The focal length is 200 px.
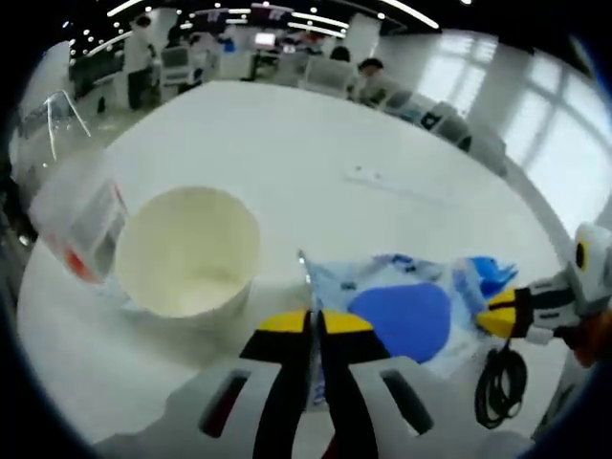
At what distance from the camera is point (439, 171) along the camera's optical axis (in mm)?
444

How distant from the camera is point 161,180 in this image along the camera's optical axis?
0.193 m

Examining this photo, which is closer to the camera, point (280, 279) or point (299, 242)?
point (280, 279)

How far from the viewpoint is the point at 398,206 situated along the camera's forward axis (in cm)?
27.1

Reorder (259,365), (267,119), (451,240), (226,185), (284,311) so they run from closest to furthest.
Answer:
(259,365) < (284,311) < (226,185) < (451,240) < (267,119)

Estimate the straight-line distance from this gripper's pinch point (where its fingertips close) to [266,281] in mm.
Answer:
44

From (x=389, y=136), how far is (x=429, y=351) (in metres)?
0.542

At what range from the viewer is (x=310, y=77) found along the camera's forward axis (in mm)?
1675

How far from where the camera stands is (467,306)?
0.160 m

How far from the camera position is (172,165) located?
8.44 inches

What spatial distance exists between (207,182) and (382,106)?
2313 mm

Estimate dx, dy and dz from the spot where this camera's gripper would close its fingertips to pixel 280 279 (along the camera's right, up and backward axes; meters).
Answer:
(-0.023, 0.008, -0.033)

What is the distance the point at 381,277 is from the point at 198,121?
0.402m

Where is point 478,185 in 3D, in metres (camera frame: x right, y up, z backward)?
(0.587, 0.141, -0.526)

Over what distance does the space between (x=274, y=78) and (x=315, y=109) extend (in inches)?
94.41

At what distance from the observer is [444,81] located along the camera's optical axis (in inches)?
90.90

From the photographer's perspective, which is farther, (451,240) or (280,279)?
(451,240)

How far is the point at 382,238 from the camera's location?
8.58 inches

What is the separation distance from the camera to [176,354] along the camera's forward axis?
0.309 ft

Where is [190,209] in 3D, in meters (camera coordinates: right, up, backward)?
(-0.064, 0.009, -0.093)

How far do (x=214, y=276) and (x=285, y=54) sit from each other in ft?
9.596

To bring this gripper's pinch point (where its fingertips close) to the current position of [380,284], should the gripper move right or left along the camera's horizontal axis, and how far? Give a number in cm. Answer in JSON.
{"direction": "right", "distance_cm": 6.1}

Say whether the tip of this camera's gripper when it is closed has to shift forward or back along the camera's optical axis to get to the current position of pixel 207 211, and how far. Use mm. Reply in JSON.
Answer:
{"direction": "back", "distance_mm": 27}

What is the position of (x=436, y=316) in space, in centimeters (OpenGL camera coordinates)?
(11.5, -8.3, -14.8)

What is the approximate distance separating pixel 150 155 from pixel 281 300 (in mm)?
281

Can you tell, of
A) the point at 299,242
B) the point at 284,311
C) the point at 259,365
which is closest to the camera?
the point at 259,365

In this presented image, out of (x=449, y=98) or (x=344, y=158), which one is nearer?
(x=344, y=158)
